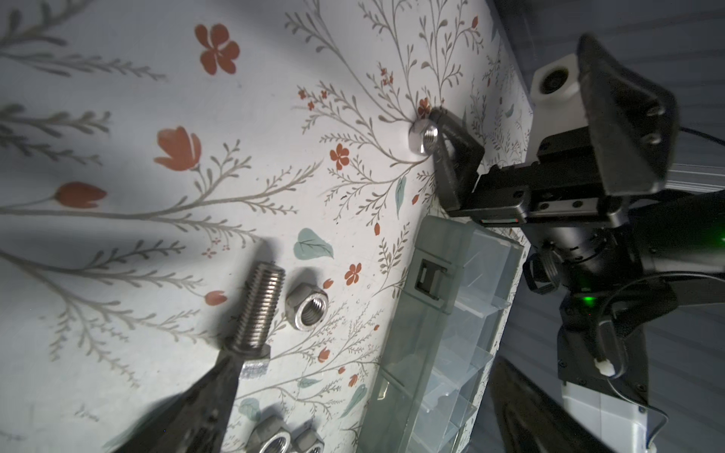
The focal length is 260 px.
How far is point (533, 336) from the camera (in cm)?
64.0
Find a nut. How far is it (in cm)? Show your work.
Position in the image: (306, 310)
Edge pixels: (287, 298), (324, 316)
Apparent size = sqrt((324 - 287)^2 + (316 - 298)^2) = 41 px
Real size ≈ 2.6 cm
Depth = focal length * real size / apparent size = 260 * 2.6 / 41 = 16.5 cm
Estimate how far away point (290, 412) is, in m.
0.18
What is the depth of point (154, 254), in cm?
10.2
